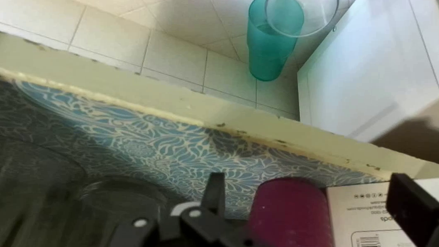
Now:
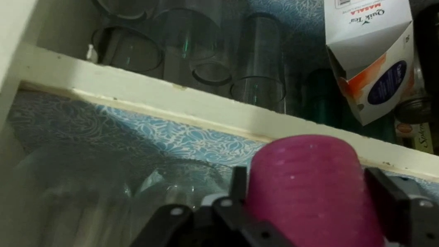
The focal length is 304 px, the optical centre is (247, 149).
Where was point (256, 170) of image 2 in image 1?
moved
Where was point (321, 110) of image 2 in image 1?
out of view
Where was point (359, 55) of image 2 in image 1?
out of view
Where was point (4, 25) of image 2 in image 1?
out of view
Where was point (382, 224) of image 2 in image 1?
on the gripper
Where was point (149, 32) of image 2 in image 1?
out of view
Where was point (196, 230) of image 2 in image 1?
on the gripper
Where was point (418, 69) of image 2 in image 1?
out of view
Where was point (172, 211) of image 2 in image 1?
on the gripper
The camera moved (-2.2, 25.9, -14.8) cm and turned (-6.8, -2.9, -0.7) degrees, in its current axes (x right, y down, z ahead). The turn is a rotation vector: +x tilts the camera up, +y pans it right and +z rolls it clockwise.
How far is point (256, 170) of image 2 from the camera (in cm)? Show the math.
Match in image 1: it moved, so can't triangulate
Estimated depth ≈ 15.6 cm
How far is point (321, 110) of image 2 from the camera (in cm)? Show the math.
Match in image 1: out of view, so can't triangulate
Estimated depth ≈ 59.0 cm
